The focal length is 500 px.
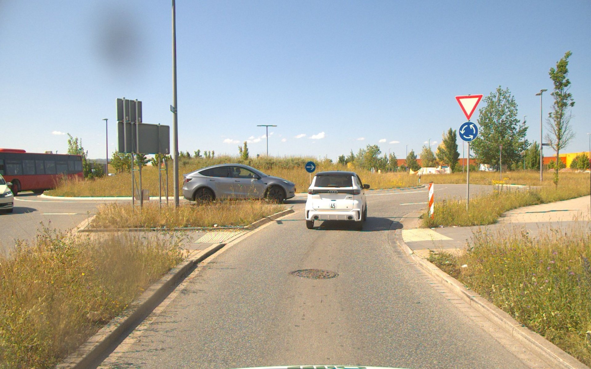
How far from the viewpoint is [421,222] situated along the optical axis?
13.4 m

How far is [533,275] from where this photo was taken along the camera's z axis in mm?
5770

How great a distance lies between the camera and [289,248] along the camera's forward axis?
9881mm

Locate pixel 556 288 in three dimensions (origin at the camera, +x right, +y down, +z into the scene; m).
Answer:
(2.54, 1.01, 4.92)

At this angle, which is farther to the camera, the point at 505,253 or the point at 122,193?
the point at 122,193

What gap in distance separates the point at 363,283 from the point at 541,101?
3738 cm

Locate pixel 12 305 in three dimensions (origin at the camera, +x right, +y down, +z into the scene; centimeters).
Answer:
(-206, 85, 356)

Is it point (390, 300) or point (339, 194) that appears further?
point (339, 194)

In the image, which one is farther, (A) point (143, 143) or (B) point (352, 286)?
(A) point (143, 143)

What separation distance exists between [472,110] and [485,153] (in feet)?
161

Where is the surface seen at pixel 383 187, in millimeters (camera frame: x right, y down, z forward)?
(4731, 300, 28359)

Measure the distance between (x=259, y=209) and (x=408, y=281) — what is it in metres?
8.75

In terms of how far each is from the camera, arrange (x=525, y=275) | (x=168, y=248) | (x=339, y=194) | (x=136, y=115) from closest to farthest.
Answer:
1. (x=525, y=275)
2. (x=168, y=248)
3. (x=339, y=194)
4. (x=136, y=115)

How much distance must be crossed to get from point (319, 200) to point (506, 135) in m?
53.5

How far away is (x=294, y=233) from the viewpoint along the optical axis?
40.2 ft

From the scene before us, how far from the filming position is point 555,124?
78.6 ft

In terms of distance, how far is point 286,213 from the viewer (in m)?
16.2

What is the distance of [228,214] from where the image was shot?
1349 centimetres

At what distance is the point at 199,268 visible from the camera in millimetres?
7953

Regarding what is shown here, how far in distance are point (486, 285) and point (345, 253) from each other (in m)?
3.55

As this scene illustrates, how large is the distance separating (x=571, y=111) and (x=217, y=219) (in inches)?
727

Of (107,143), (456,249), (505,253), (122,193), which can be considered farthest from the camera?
(107,143)

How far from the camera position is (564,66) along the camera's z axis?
2310 cm
